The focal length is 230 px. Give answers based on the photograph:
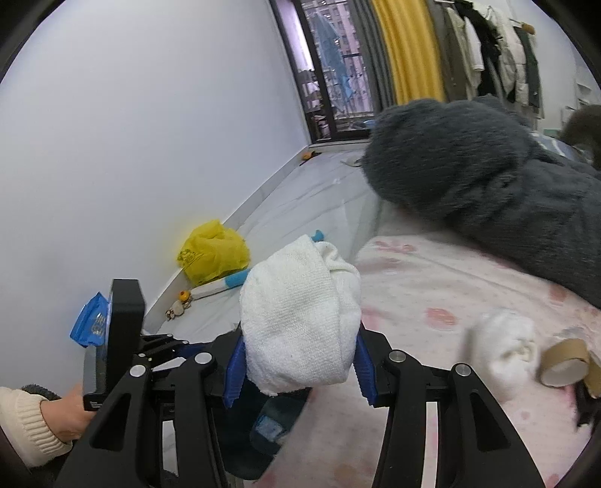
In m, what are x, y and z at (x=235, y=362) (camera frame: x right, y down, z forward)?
(-0.025, 0.042, 0.080)

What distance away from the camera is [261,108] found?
1413 mm

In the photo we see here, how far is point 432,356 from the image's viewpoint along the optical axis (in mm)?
143

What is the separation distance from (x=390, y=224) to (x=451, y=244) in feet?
0.308

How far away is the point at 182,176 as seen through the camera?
941 millimetres

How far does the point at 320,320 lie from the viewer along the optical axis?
88mm

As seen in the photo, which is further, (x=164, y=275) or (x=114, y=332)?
(x=164, y=275)

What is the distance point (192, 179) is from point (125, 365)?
3.460 ft

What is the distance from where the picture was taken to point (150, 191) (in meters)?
0.802

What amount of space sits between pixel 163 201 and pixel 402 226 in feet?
3.148

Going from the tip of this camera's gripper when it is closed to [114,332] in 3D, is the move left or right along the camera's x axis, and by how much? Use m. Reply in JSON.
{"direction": "left", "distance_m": 0.133}

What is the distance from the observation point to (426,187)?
8.42 inches

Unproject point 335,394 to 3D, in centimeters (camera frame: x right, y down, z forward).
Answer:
(2.7, 11.0, 15.4)

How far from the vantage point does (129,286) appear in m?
0.155

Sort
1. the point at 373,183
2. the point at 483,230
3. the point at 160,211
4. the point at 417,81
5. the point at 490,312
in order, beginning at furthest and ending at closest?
1. the point at 417,81
2. the point at 160,211
3. the point at 373,183
4. the point at 483,230
5. the point at 490,312

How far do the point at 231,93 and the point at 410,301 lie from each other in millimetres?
1482

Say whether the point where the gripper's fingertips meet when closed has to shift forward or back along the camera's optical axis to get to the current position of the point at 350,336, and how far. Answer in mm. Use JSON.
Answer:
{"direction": "back", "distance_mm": 41}

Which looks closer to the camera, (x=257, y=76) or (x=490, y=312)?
(x=490, y=312)

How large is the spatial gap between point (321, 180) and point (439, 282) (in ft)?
4.847

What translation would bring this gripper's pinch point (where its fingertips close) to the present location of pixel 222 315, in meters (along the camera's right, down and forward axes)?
(-0.300, 0.201, 0.704)

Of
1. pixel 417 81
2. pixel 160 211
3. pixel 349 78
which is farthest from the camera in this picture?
pixel 349 78

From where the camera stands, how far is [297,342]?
0.087 meters

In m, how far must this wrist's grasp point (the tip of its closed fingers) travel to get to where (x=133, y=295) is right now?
0.129

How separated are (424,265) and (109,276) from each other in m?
0.970

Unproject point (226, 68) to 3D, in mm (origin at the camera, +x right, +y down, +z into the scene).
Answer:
(-456, -1141, 1027)

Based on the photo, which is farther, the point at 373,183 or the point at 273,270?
the point at 373,183

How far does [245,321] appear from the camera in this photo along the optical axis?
0.095 m
